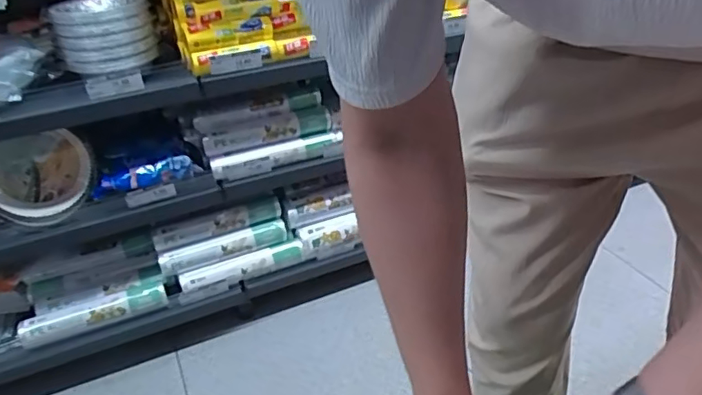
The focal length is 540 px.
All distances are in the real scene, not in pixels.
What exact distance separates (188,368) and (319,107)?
28.05 inches

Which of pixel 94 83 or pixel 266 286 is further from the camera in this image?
pixel 266 286

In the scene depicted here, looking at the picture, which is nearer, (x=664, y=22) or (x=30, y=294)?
(x=664, y=22)

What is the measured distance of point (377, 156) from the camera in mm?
370

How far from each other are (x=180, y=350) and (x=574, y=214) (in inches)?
43.06

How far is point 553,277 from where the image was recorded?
614 mm

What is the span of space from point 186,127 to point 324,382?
2.216 feet

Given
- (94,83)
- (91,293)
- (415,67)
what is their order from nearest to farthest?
(415,67)
(94,83)
(91,293)

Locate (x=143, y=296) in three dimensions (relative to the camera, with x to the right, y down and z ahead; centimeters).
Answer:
(-48.8, 23.3, 126.9)

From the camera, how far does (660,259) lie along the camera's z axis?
1368mm

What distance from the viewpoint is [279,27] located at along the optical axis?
118.8cm

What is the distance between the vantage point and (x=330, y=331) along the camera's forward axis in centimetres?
132.6

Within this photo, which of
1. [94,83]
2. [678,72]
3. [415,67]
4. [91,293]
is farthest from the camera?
[91,293]

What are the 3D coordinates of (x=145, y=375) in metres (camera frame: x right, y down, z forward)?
(-0.493, 0.426, 1.289)

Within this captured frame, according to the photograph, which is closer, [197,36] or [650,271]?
[197,36]

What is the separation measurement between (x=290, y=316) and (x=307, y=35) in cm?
71.4

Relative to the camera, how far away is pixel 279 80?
4.079 feet

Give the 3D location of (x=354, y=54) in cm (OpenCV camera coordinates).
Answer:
(0.2, -8.6, 32.4)

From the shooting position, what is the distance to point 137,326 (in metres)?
1.273

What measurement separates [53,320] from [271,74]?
0.744 m

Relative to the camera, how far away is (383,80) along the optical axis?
0.330 meters

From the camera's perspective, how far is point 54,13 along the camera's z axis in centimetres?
106.8

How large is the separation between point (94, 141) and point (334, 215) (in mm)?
594
